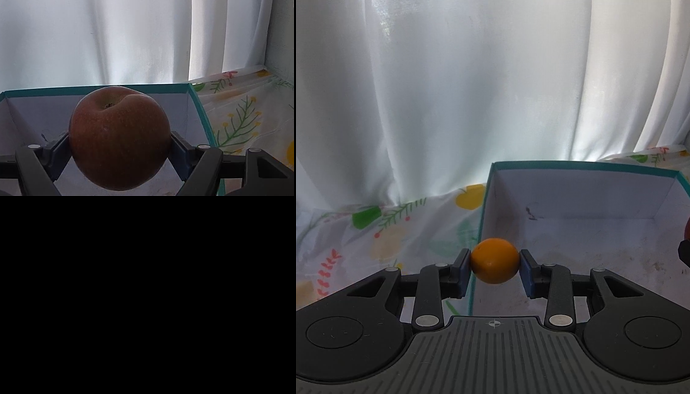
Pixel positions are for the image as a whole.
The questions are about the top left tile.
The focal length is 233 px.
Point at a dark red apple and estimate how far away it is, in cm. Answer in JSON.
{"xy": [119, 137], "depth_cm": 10.2}
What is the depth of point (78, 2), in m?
0.37
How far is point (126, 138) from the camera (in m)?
0.10
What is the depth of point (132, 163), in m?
0.10
